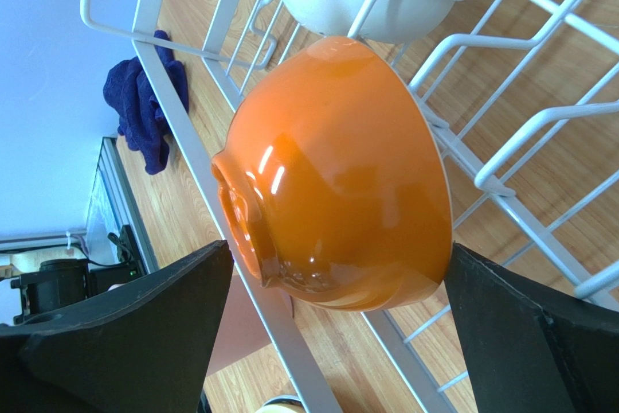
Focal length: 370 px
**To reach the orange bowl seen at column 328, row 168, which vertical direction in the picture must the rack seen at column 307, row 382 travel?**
up

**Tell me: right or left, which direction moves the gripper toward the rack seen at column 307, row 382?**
left

